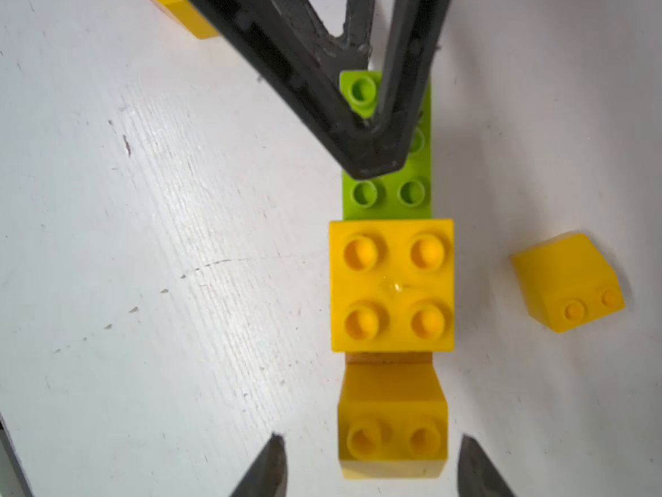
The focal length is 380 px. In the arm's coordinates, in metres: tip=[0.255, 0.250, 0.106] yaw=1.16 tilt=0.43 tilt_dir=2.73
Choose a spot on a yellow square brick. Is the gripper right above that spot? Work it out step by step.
Yellow square brick: pixel (394, 285)
Going straight down, the gripper lands at: (366, 443)
Error right in the image ≈ 0.008 m
Error up in the image ≈ 0.040 m
Image right, in the arm's axes = (cos(yaw), sin(yaw)) = (cos(1.16), sin(1.16)) = (0.399, 0.917)
Image up, in the arm's axes = (-sin(yaw), cos(yaw)) = (-0.917, 0.399)
Move = error right × image right + error up × image up = 0.008 × (0.399, 0.917) + 0.040 × (-0.917, 0.399) = (-0.033, 0.023) m
Goal = tip + move = (0.255, 0.250) + (-0.033, 0.023) = (0.222, 0.273) m
Length of the move = √((-0.033)² + 0.023²) = 0.040 m
Lined up (within 0.02 m)? 0.040 ≥ 0.02, so no
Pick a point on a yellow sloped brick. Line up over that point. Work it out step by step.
Yellow sloped brick: pixel (394, 418)
Going straight down, the gripper lands at: (366, 443)
Error right in the image ≈ 0.007 m
Error up in the image ≈ 0.005 m
Image right, in the arm's axes = (cos(yaw), sin(yaw)) = (cos(1.16), sin(1.16)) = (0.399, 0.917)
Image up, in the arm's axes = (-sin(yaw), cos(yaw)) = (-0.917, 0.399)
Move = error right × image right + error up × image up = 0.007 × (0.399, 0.917) + 0.005 × (-0.917, 0.399) = (-0.002, 0.008) m
Goal = tip + move = (0.255, 0.250) + (-0.002, 0.008) = (0.253, 0.258) m
Length of the move = √((-0.002)² + 0.008²) = 0.008 m
Lined up already (within 0.02 m)? 0.008 < 0.02, so yes
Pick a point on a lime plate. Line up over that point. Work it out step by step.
Lime plate: pixel (388, 194)
Going straight down, the gripper lands at: (366, 443)
Error right in the image ≈ 0.006 m
Error up in the image ≈ 0.063 m
Image right, in the arm's axes = (cos(yaw), sin(yaw)) = (cos(1.16), sin(1.16)) = (0.399, 0.917)
Image up, in the arm's axes = (-sin(yaw), cos(yaw)) = (-0.917, 0.399)
Move = error right × image right + error up × image up = 0.006 × (0.399, 0.917) + 0.063 × (-0.917, 0.399) = (-0.055, 0.031) m
Goal = tip + move = (0.255, 0.250) + (-0.055, 0.031) = (0.200, 0.281) m
Length of the move = √((-0.055)² + 0.031²) = 0.063 m
Lined up already (within 0.02 m)? 0.063 ≥ 0.02, so no
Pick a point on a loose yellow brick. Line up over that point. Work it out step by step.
Loose yellow brick: pixel (566, 282)
Going straight down, the gripper lands at: (366, 443)
Error right in the image ≈ 0.086 m
Error up in the image ≈ 0.033 m
Image right, in the arm's axes = (cos(yaw), sin(yaw)) = (cos(1.16), sin(1.16)) = (0.399, 0.917)
Image up, in the arm's axes = (-sin(yaw), cos(yaw)) = (-0.917, 0.399)
Move = error right × image right + error up × image up = 0.086 × (0.399, 0.917) + 0.033 × (-0.917, 0.399) = (0.004, 0.092) m
Goal = tip + move = (0.255, 0.250) + (0.004, 0.092) = (0.259, 0.342) m
Length of the move = √(0.004² + 0.092²) = 0.092 m
Lined up already (within 0.02 m)? 0.092 ≥ 0.02, so no
